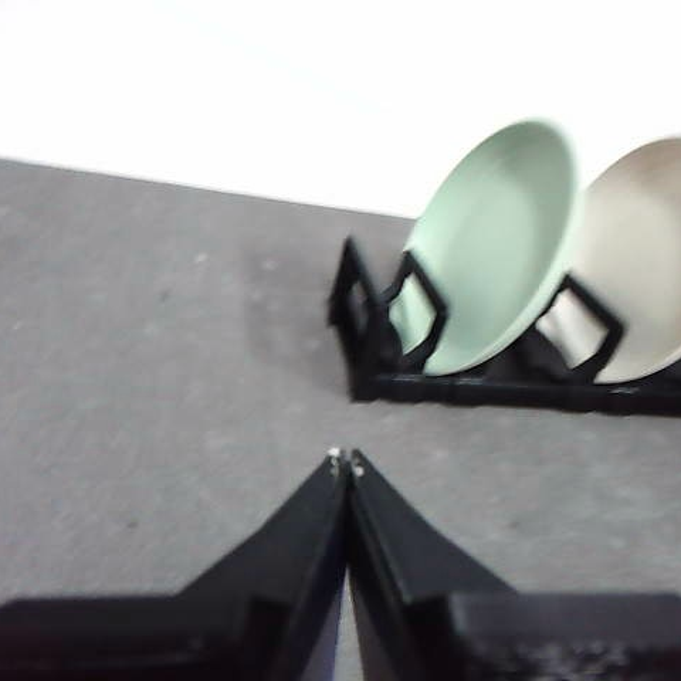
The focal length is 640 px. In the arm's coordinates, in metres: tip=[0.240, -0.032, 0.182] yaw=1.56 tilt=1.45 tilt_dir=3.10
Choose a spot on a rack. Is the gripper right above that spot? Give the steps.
Rack: pixel (528, 375)
Going straight down, the gripper lands: below the image
Offset right in the image ≈ 0.190 m
Offset up in the image ≈ 0.359 m
Image right, in the arm's axes = (cos(yaw), sin(yaw)) = (cos(1.56), sin(1.56)) = (0.011, 1.000)
Image up, in the arm's axes = (-sin(yaw), cos(yaw)) = (-1.000, 0.011)
Move = offset right × image right + offset up × image up = 0.190 × (0.011, 1.000) + 0.359 × (-1.000, 0.011) = (-0.357, 0.194) m
Goal = tip + move = (0.240, -0.032) + (-0.357, 0.194) = (-0.117, 0.162) m
Length of the move = √((-0.357)² + 0.194²) = 0.406 m
Lined up (within 0.02 m)? 0.406 ≥ 0.02, so no
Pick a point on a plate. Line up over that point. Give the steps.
Plate: pixel (491, 240)
Going straight down, the gripper lands: below the image
Offset right in the image ≈ 0.131 m
Offset up in the image ≈ 0.382 m
Image right, in the arm's axes = (cos(yaw), sin(yaw)) = (cos(1.56), sin(1.56)) = (0.011, 1.000)
Image up, in the arm's axes = (-sin(yaw), cos(yaw)) = (-1.000, 0.011)
Move = offset right × image right + offset up × image up = 0.131 × (0.011, 1.000) + 0.382 × (-1.000, 0.011) = (-0.381, 0.135) m
Goal = tip + move = (0.240, -0.032) + (-0.381, 0.135) = (-0.141, 0.103) m
Length of the move = √((-0.381)² + 0.135²) = 0.404 m
Already lined up (within 0.02 m)? 0.404 ≥ 0.02, so no
